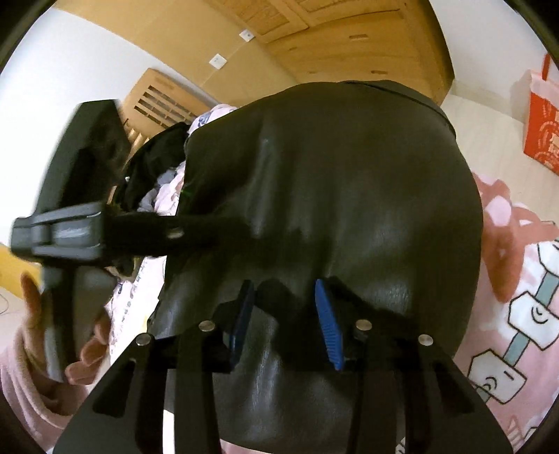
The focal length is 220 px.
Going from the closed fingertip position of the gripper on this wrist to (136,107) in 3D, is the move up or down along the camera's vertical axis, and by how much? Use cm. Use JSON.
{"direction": "up", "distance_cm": 74.0}

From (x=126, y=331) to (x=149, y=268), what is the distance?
436mm

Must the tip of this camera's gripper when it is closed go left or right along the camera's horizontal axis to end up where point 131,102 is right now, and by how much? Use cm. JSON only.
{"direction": "left", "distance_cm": 84.4}

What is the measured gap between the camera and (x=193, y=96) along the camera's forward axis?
1.006 metres

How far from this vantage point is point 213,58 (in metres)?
0.934

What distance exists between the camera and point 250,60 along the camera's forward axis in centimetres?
103.7

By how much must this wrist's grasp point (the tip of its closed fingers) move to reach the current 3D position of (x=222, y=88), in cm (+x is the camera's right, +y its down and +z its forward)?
(-35.9, -91.0, 94.2)

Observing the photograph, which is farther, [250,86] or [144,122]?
[250,86]

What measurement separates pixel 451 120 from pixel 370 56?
44.8cm

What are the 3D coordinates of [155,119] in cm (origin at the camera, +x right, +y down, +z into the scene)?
(-71.8, -64.0, 96.1)

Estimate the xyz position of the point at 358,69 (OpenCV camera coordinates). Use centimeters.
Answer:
(37.7, -79.9, 78.9)

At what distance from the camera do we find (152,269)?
0.743m

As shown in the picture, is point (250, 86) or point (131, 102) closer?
point (131, 102)

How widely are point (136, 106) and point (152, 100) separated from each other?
103 mm

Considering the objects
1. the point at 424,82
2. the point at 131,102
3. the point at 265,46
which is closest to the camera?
the point at 424,82

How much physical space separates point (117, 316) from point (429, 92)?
82.06 inches

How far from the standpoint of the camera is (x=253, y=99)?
1191 mm

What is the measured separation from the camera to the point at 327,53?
79.3 cm

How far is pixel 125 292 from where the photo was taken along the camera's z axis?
0.987m

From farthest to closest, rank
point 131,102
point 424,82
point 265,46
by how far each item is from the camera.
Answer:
point 265,46
point 131,102
point 424,82

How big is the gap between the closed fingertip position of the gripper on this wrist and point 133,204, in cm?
101.4

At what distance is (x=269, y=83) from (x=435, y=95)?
1013 mm

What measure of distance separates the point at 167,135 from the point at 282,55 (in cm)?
85.6

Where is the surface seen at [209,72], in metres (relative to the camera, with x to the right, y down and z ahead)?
(-0.430, -0.948, 0.977)

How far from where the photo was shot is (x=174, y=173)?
90.9 cm

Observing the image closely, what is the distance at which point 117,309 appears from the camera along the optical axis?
1.067 m
